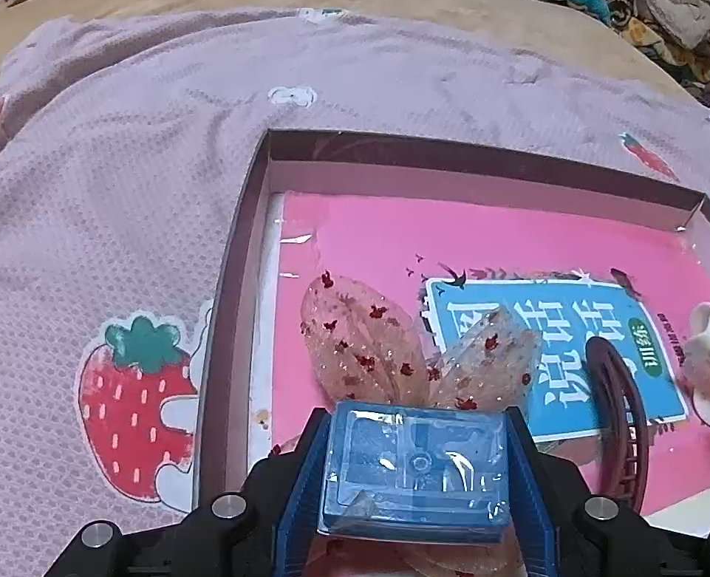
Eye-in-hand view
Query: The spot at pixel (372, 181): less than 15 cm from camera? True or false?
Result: False
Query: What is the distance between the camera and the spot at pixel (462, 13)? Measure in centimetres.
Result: 59.8 cm
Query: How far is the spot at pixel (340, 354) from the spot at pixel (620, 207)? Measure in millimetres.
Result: 225 mm
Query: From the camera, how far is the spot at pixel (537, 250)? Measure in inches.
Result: 9.2 in
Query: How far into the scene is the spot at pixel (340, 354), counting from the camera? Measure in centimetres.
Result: 14.6 cm
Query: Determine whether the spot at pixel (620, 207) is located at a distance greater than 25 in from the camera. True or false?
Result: False
